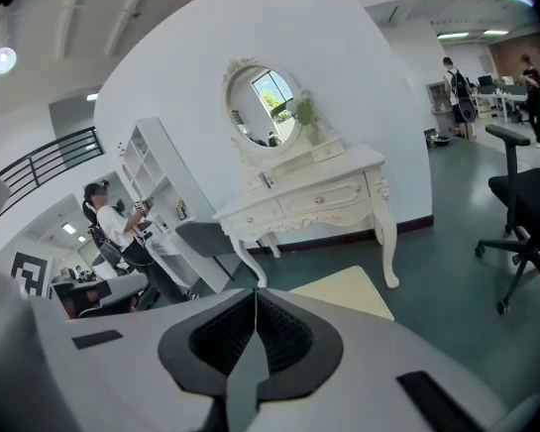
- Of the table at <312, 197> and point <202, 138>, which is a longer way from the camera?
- point <202, 138>
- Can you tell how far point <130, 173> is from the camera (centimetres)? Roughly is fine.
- 141 centimetres
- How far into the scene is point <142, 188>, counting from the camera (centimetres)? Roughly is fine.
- 148 centimetres
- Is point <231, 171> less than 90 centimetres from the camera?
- nope
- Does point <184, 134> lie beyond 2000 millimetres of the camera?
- nope
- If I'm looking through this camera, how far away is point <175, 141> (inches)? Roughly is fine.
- 49 inches
